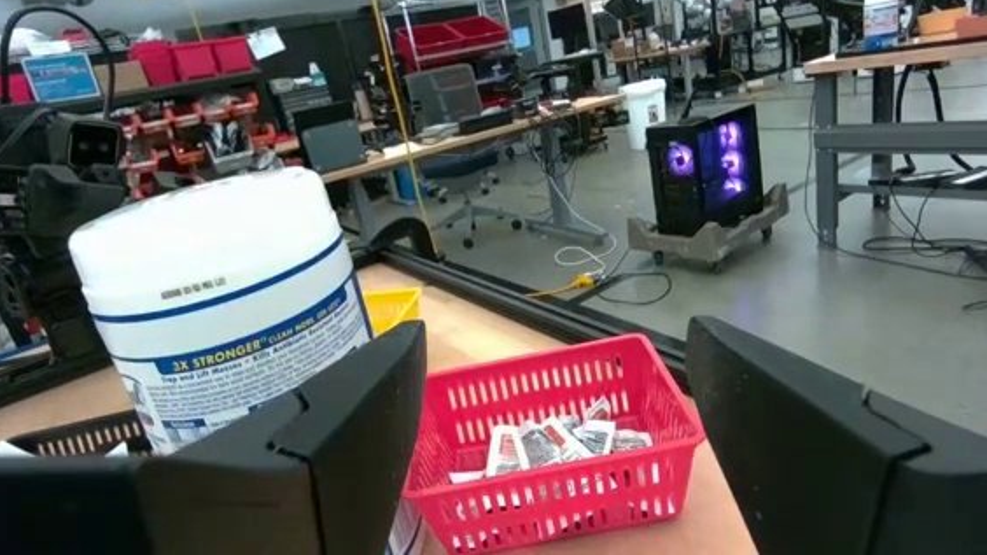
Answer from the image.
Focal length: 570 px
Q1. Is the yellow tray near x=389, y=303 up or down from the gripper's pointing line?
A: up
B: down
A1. B

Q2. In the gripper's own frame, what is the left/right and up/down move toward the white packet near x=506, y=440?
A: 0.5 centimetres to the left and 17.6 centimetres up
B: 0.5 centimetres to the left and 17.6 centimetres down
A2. B

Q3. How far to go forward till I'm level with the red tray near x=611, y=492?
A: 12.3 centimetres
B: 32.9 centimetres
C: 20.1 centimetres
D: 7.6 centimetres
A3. A

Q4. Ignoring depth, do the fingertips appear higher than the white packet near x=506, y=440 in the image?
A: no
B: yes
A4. B

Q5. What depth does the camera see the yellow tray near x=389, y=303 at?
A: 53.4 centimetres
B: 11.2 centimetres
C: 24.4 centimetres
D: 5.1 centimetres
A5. A

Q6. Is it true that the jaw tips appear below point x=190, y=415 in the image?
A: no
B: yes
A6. A

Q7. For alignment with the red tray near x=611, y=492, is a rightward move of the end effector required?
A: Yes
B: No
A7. A

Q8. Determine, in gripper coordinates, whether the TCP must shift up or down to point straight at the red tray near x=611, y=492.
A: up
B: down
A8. B

